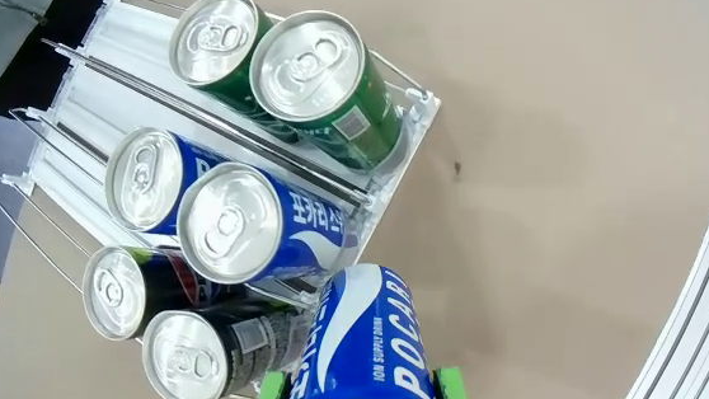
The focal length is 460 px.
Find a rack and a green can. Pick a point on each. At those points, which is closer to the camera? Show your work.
Rack: pixel (121, 87), depth ≈ 37.4 cm
Green can: pixel (315, 78), depth ≈ 18.4 cm
Depths: 18.4 < 37.4
Closer: green can
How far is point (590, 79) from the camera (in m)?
0.29
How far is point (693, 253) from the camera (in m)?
0.27
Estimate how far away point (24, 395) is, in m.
0.41
